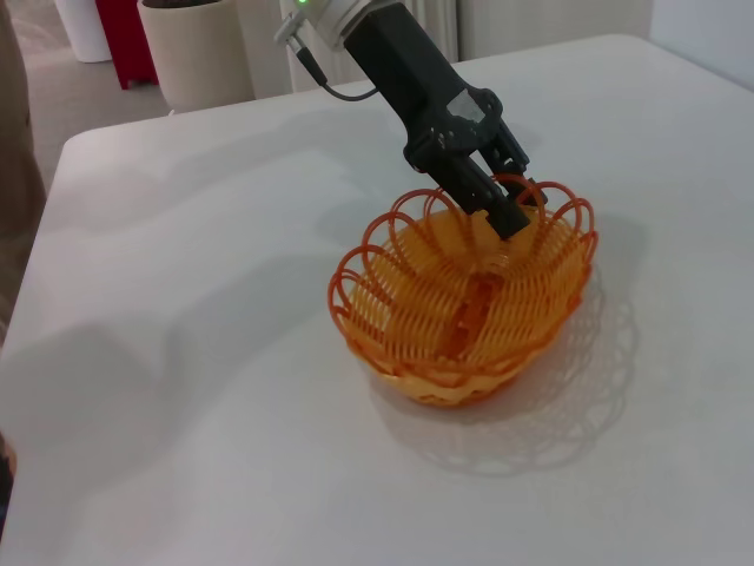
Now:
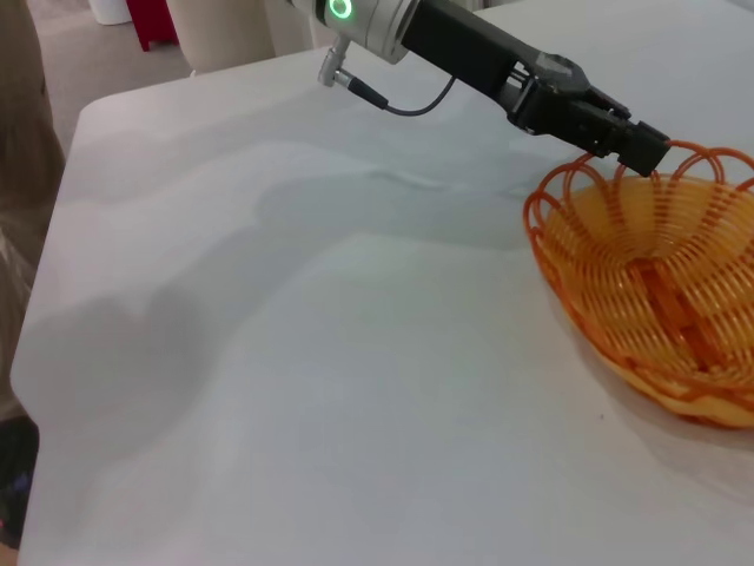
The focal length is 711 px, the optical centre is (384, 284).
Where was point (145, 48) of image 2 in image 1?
[124, 87]
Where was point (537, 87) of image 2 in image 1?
moved
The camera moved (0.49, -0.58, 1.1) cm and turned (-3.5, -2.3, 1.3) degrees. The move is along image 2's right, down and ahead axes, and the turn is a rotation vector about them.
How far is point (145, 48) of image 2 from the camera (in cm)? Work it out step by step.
Match in image 1: (124, 87)
Lens distortion: small
Corrected for the turn = (124, 87) rotated by (3.5, 2.3, -1.3) degrees = (147, 48)
Parallax in x = 147 - 145 = 2 px, too small to triangulate
Depth ≈ 235.5 cm
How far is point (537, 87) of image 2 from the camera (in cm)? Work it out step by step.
Match in image 1: it moved, so can't triangulate
Depth ≈ 34.5 cm
